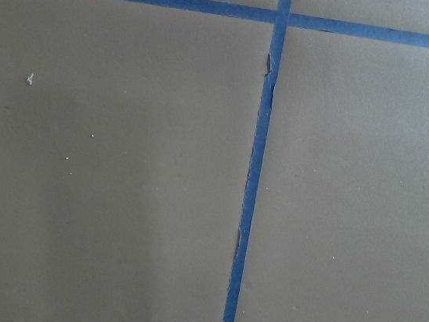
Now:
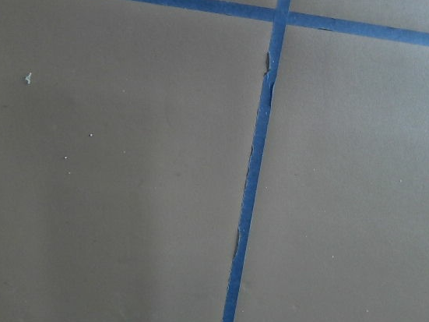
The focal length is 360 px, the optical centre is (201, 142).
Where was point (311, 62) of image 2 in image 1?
[312, 64]
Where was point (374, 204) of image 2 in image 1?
[375, 205]
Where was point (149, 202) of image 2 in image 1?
[150, 202]
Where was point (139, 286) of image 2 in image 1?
[140, 287]
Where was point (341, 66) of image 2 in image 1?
[341, 68]
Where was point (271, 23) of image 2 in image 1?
[272, 25]
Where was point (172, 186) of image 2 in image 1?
[173, 187]
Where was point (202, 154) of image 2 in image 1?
[203, 155]
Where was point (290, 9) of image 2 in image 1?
[291, 11]
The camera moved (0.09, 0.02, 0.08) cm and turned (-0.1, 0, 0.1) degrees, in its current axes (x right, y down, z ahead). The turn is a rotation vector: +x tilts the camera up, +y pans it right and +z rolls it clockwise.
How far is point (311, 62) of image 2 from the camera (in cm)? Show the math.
In image 1: (312, 64)
Lens distortion: small
Without the rotation = (312, 64) rotated by (0.1, 0, -0.1) degrees = (312, 63)
Disparity in x = 312 - 311 = 1 px, too small to triangulate
Estimated depth ~ 28.6 cm
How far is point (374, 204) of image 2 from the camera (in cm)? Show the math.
In image 1: (375, 205)
Lens distortion: small
Without the rotation = (375, 205) rotated by (0.1, 0, -0.1) degrees = (375, 204)
Disparity in x = 375 - 374 = 1 px, too small to triangulate
Estimated depth ~ 30.3 cm
